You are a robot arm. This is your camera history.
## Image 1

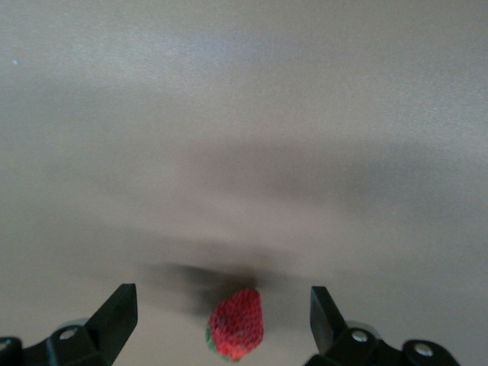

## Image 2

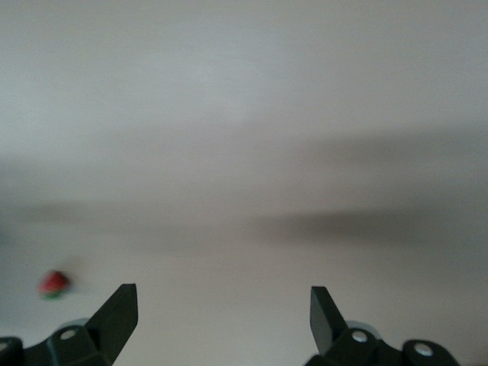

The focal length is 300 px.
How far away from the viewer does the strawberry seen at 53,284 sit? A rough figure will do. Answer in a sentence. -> The distance between the lens and the strawberry seen at 53,284 is 41 cm.
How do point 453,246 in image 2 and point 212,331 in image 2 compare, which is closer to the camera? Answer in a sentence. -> Of point 453,246 in image 2 and point 212,331 in image 2, the camera is closer to point 453,246 in image 2.
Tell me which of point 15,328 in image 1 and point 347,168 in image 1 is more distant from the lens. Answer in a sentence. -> As for point 15,328 in image 1 and point 347,168 in image 1, the farther away is point 15,328 in image 1.
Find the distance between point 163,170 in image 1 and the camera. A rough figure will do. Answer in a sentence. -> The range from the camera to point 163,170 in image 1 is 16 cm.
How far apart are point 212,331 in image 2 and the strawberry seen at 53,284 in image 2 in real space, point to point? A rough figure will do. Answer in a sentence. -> The distance of point 212,331 in image 2 from the strawberry seen at 53,284 in image 2 is about 23 cm.
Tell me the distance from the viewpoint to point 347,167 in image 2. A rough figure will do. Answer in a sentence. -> The camera is separated from point 347,167 in image 2 by 30 cm.
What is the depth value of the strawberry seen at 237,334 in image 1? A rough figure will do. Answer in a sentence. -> From where the picture was taken, the strawberry seen at 237,334 in image 1 is about 15 cm away.
